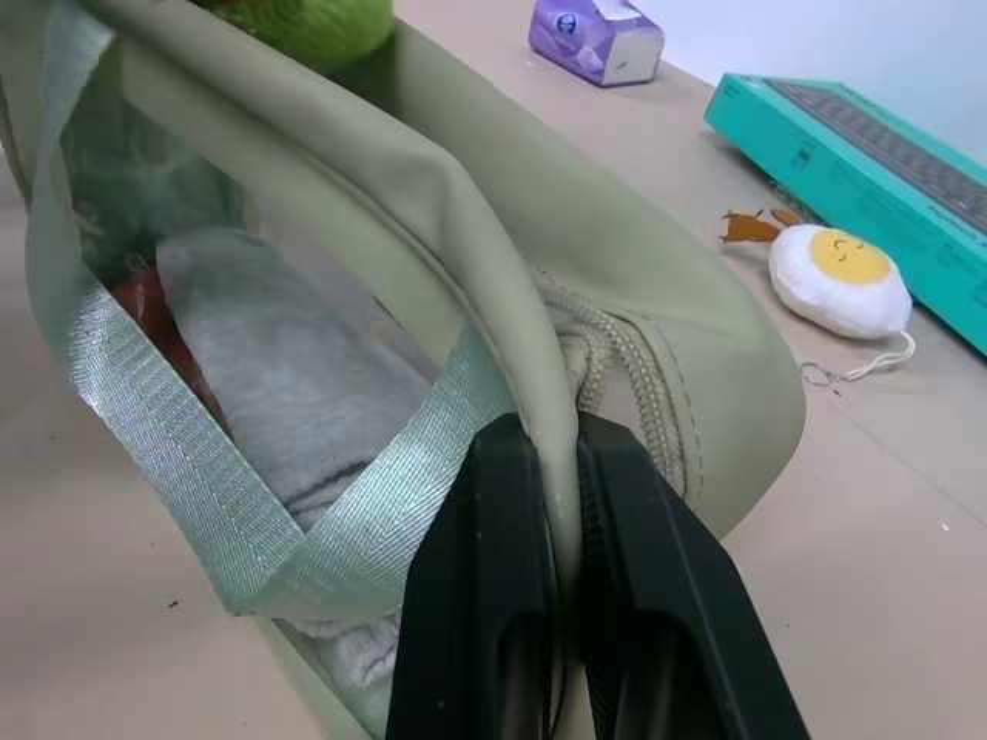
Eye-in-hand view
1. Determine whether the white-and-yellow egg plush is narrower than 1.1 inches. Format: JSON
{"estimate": false}
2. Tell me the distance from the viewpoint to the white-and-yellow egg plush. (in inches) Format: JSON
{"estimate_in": 14.2}
